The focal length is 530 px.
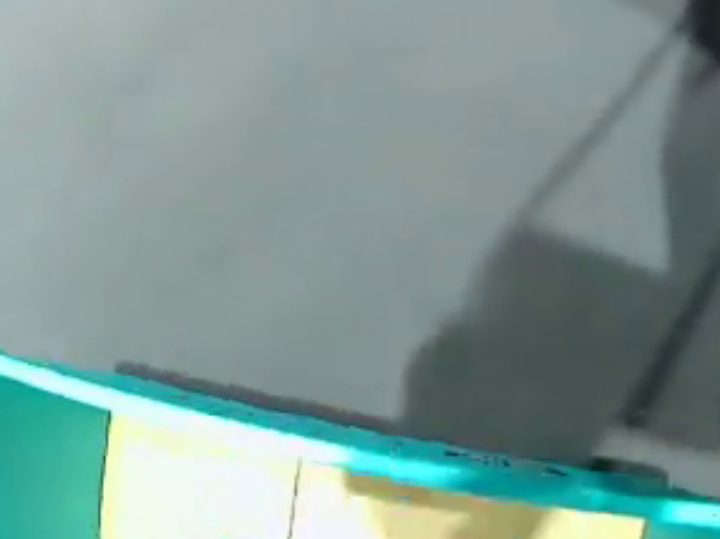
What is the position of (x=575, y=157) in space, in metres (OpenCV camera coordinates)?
(0.142, -0.081, 0.340)

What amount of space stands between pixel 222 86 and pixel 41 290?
8.36 inches

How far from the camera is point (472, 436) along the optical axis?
0.974ft

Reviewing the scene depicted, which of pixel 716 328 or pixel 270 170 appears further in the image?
pixel 270 170

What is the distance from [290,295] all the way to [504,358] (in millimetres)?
140

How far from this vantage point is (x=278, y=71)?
39.8 cm

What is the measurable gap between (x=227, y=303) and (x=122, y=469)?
136mm

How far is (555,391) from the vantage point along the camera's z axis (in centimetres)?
29.7

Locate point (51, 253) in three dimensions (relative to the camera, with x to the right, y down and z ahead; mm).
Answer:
(-257, -26, 389)

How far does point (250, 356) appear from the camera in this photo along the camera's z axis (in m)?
0.333

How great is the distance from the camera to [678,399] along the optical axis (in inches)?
11.10

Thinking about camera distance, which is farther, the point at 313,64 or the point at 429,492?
the point at 313,64

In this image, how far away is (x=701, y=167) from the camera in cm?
32.6

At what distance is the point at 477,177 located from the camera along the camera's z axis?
34.5 centimetres

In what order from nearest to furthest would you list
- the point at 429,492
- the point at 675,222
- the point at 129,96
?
1. the point at 429,492
2. the point at 675,222
3. the point at 129,96

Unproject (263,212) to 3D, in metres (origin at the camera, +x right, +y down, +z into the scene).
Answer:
(-0.067, -0.040, 0.361)

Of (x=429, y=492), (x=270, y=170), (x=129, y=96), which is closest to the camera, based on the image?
(x=429, y=492)

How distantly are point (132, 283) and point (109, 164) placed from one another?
0.111 metres

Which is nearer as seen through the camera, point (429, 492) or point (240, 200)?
point (429, 492)

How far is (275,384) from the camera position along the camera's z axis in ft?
1.067

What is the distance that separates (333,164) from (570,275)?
6.85 inches

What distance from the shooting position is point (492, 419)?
29.8 centimetres

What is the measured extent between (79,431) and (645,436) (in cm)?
35.8
